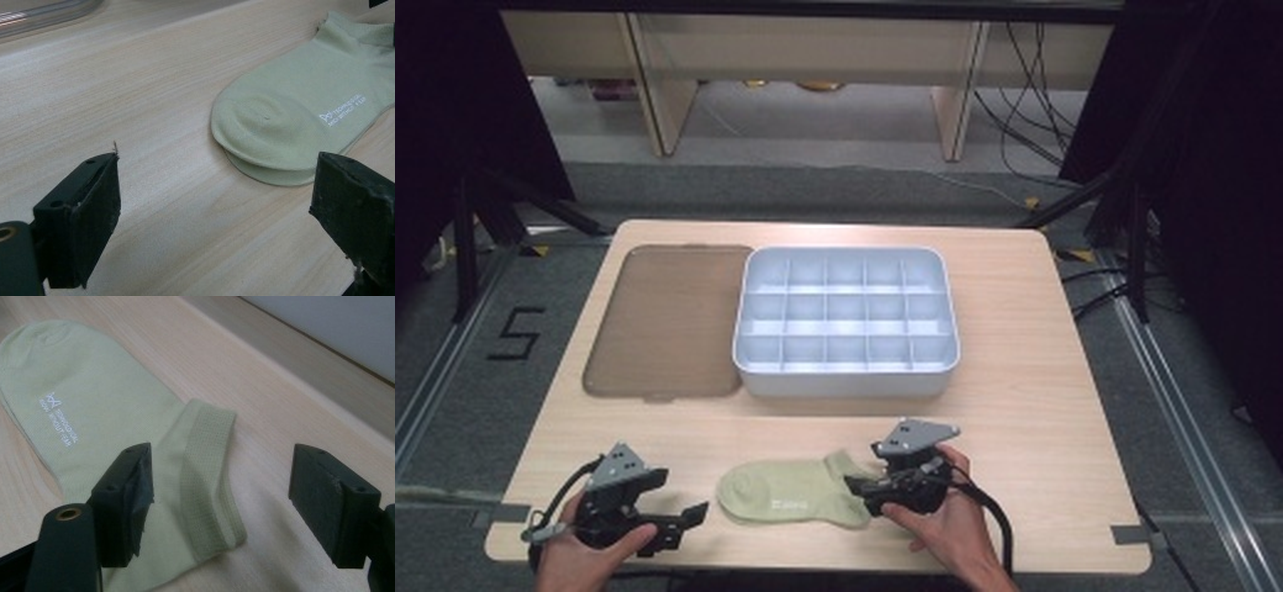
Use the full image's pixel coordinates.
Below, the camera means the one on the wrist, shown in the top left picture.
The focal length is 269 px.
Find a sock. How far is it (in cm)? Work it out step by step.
Pixel: (305, 105)
Edges: (284, 55), (350, 146)
Apparent span = sqrt((350 - 284)**2 + (146 - 55)**2) = 112 px
True span ~ 8.3 cm
Distance = focal length * true span / apparent span = 269 * 8.3 / 112 = 19.9 cm
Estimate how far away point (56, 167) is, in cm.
12.9
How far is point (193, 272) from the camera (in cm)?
11.8
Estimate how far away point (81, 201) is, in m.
0.066
